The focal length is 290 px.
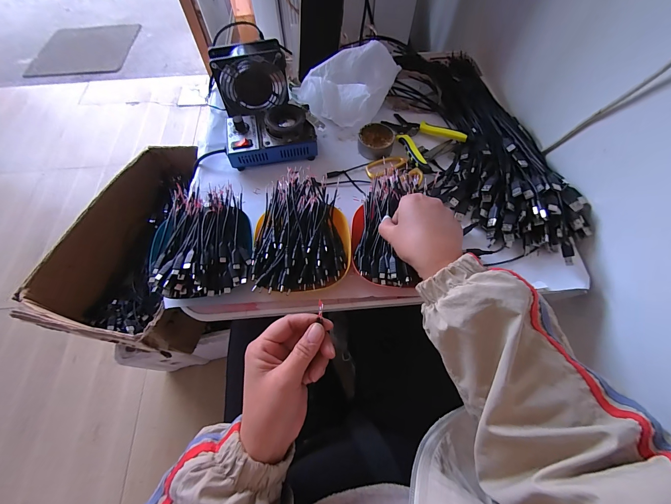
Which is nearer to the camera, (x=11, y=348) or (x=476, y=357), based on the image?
(x=476, y=357)

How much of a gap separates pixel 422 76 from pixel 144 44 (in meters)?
1.78

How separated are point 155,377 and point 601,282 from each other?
103.6cm

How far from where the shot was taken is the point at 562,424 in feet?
0.77

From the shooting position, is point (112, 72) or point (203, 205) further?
point (112, 72)

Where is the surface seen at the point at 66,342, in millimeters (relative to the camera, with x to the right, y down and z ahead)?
(-808, 273, 879)

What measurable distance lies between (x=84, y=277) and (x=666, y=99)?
0.99 m

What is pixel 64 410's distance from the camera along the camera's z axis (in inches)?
31.10

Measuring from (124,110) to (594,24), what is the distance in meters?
1.69

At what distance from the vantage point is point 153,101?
54.13 inches

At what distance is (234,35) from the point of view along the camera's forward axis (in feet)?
4.03

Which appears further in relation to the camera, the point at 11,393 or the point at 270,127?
the point at 11,393

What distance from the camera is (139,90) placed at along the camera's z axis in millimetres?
1406

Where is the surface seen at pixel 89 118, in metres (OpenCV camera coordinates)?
(-1.156, -0.628, 1.373)

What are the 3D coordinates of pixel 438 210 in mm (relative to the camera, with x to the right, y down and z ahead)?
(111, -45, 317)

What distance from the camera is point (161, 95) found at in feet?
4.53

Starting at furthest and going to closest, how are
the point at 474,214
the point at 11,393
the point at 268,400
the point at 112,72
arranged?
the point at 112,72 > the point at 11,393 > the point at 474,214 > the point at 268,400

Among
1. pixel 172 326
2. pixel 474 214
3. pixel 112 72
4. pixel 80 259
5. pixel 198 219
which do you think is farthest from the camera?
pixel 112 72

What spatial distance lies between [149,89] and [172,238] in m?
1.43

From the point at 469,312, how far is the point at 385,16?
0.67 metres

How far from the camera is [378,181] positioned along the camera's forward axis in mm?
434

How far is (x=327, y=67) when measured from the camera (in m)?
0.53

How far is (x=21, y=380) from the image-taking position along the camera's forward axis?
82.5 cm
